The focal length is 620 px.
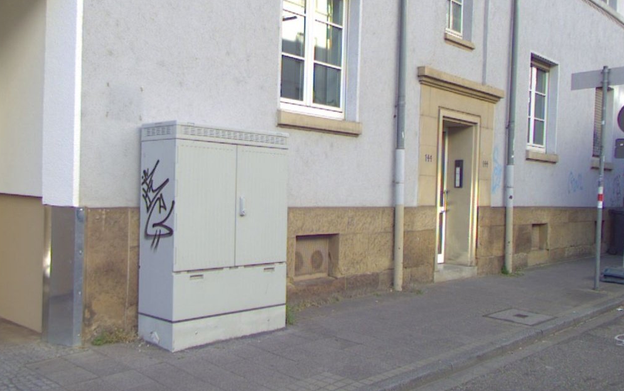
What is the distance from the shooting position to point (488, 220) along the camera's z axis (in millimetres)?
10729

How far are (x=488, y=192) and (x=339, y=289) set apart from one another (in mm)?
4140

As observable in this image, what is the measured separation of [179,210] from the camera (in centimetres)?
503

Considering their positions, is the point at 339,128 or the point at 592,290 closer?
the point at 339,128

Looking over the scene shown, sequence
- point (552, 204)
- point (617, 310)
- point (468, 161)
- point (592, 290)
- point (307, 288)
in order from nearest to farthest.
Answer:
1. point (307, 288)
2. point (617, 310)
3. point (592, 290)
4. point (468, 161)
5. point (552, 204)

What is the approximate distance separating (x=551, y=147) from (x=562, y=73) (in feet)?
4.67

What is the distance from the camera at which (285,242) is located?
6851 millimetres

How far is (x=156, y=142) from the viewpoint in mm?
5210

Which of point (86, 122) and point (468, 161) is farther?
point (468, 161)

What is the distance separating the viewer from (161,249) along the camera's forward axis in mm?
5155

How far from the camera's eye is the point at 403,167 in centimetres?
849

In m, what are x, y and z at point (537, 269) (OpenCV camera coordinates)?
(3.88, 1.24, 11.52)

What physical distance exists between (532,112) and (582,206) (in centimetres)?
296

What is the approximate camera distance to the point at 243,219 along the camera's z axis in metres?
5.60

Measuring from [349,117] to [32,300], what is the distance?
424 cm

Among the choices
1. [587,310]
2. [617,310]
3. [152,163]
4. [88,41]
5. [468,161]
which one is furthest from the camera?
[468,161]

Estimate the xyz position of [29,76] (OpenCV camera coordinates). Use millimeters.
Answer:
(-2566, -1045, 5388)

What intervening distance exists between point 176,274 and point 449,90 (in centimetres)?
596

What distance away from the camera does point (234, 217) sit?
5493 millimetres

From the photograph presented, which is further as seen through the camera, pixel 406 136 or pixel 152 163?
pixel 406 136

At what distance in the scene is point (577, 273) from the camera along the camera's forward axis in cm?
1129

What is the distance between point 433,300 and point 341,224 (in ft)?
4.72

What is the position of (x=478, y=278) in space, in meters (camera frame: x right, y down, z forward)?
(2.49, 1.21, 9.88)
